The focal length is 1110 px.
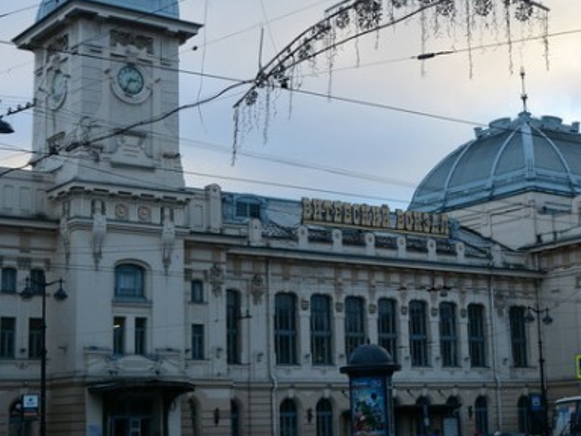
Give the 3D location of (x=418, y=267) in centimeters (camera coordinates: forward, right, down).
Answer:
(6249, 718, 276)

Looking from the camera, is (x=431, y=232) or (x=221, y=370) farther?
(x=431, y=232)

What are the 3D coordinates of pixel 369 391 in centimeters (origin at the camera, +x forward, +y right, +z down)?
(3562, 253, 550)

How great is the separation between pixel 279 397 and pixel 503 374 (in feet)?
52.8

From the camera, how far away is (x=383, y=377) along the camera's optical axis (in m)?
35.5

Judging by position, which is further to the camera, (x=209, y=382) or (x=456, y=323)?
(x=456, y=323)

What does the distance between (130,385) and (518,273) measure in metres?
29.3

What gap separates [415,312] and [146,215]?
1948 cm

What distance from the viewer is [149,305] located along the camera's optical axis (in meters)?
49.9

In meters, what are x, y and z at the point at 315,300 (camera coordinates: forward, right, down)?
(59.33, 1.34, 4.36)

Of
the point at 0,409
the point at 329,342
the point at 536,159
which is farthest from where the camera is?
the point at 536,159

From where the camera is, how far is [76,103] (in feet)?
167

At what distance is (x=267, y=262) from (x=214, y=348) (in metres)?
6.02

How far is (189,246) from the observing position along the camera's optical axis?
53.5 meters

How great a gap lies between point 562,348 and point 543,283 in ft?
13.5

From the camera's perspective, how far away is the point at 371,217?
206 ft

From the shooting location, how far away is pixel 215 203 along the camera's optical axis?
55135 millimetres

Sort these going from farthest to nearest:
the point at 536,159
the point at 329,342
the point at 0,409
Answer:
1. the point at 536,159
2. the point at 329,342
3. the point at 0,409

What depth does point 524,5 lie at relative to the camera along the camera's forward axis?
19.3 meters

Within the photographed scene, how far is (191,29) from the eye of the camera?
52928mm

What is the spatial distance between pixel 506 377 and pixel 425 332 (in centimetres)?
625

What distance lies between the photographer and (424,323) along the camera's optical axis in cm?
6336
